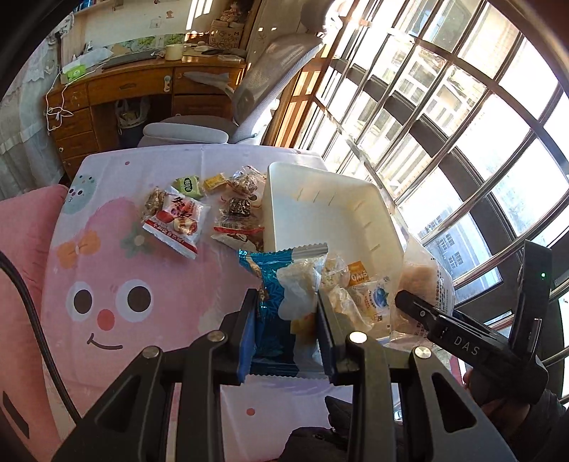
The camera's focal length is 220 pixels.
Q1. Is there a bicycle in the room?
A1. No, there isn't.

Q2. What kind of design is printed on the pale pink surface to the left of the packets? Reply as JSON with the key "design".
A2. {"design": "cartoon faces"}

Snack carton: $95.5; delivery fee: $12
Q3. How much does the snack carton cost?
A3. The snack carton costs $95.5.

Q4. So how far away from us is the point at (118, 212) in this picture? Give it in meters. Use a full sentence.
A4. The range from the camera to the point at (118, 212) is 0.329 metres.

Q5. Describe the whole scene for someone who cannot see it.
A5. Black gripper arms hold a blue and clear packet above a pale pink surface printed with cartoon faces. More packets lie beside and inside a white bin, and a second gripper at the right holds another packet. A wooden desk and a grey chair stand at the back, with large barred windows on the right.

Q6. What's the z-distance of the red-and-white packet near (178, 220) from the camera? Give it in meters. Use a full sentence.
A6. The distance from the camera to the red-and-white packet near (178, 220) is 0.307 metres.

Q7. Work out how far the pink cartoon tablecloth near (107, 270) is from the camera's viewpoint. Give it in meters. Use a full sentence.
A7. The range from the camera to the pink cartoon tablecloth near (107, 270) is 0.272 metres.

